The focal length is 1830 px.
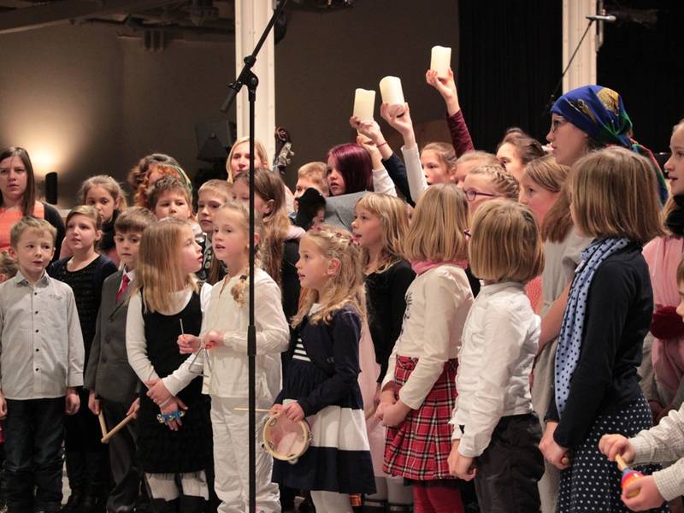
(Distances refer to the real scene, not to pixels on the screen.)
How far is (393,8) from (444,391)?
39.0ft

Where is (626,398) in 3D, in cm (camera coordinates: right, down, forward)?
(65, 32, 418)

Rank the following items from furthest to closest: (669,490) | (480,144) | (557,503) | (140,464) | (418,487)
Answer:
(480,144) → (140,464) → (418,487) → (557,503) → (669,490)

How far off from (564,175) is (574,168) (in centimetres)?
111

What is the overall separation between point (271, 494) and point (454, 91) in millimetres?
1783

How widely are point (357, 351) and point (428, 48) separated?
11.2 meters

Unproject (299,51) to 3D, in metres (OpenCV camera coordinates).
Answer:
(-0.42, -2.03, 18.15)

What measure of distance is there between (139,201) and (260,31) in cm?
150

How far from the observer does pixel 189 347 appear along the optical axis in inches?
252

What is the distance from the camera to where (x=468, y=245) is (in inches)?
215

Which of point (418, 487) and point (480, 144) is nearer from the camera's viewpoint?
point (418, 487)

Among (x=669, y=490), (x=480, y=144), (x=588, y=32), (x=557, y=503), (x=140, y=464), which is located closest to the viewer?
(x=669, y=490)

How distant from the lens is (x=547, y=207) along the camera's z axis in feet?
18.4

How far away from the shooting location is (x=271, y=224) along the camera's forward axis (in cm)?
710

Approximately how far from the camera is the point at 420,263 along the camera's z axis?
5.76m

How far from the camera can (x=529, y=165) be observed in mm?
5669

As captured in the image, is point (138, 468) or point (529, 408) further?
point (138, 468)

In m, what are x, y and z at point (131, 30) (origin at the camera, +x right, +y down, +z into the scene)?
(-2.21, -2.37, 19.23)

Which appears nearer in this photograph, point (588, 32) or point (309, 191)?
point (309, 191)

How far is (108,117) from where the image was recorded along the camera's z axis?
19380 millimetres

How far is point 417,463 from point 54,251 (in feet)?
10.7

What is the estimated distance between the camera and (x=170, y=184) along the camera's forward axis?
802 centimetres

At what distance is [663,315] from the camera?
4.91 m
